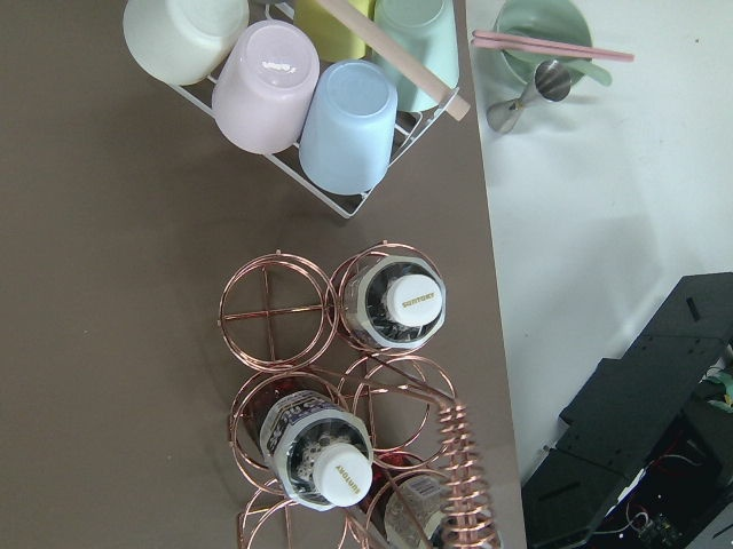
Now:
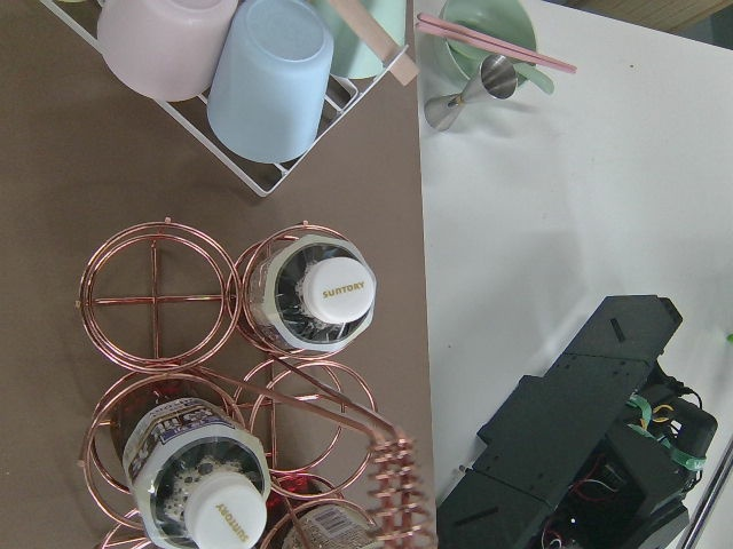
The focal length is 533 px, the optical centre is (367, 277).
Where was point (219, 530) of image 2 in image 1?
[339, 485]
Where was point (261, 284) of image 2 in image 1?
[354, 297]
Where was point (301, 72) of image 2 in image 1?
[372, 123]
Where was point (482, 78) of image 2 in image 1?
[537, 83]
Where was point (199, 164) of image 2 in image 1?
[293, 196]
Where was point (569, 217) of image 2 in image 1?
[640, 202]
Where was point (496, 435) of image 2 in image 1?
[577, 416]
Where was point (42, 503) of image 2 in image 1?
[196, 479]
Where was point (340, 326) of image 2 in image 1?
[418, 328]
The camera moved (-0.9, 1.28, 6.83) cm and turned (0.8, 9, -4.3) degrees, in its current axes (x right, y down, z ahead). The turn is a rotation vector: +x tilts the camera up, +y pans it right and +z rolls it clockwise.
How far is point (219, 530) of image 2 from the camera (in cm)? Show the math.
In image 1: (339, 485)
Lens distortion: small
Without the rotation = (339, 485) rotated by (-0.8, -9, 4.3) degrees = (237, 493)
Parallax in y = 493 − 530 = -37 px
Pixels from centre = 493 − 277 = 216 px
Depth = (focal length × move down − pixels from centre × move ahead) / parallax = (533 × 1.28 − 216 × 6.83) / (-37) = (682.24 − 1475.28) / (-37) = -793.04 / (-37) = 21.4 cm
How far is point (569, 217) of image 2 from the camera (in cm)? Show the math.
In image 1: (640, 202)
Lens distortion: small
Without the rotation = (640, 202) rotated by (-0.8, -9, 4.3) degrees = (545, 230)
Parallax in x = 545 − 569 = -24 px
Pixels from centre = 545 − 367 = 178 px
Depth = (focal length × move right − pixels from centre × move ahead) / parallax = (533 × (-0.9) − 178 × 6.83) / (-24) = (-479.7 − 1215.74) / (-24) = -1695.44 / (-24) = 70.6 cm
